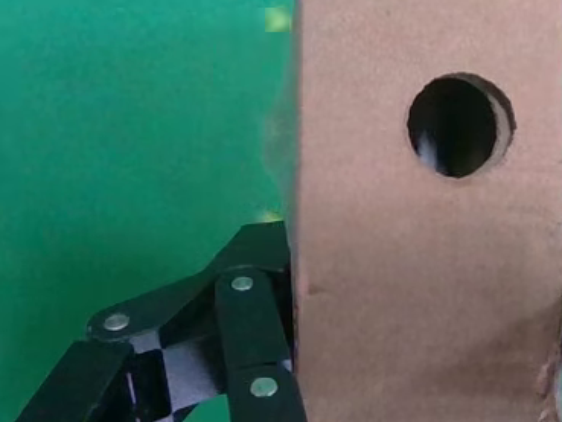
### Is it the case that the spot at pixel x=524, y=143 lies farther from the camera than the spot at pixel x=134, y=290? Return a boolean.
false

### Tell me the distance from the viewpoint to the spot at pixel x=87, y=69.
Along the camera's viewing axis, the spot at pixel x=87, y=69 is 39.0 cm out.

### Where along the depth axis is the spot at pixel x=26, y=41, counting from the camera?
From the lens, the spot at pixel x=26, y=41 is about 39.3 cm away.

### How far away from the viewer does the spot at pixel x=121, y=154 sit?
The spot at pixel x=121, y=154 lies at roughly 38.9 cm from the camera.

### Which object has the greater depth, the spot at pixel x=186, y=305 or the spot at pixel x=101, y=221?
Comparing the spot at pixel x=101, y=221 and the spot at pixel x=186, y=305, the more distant object is the spot at pixel x=101, y=221.

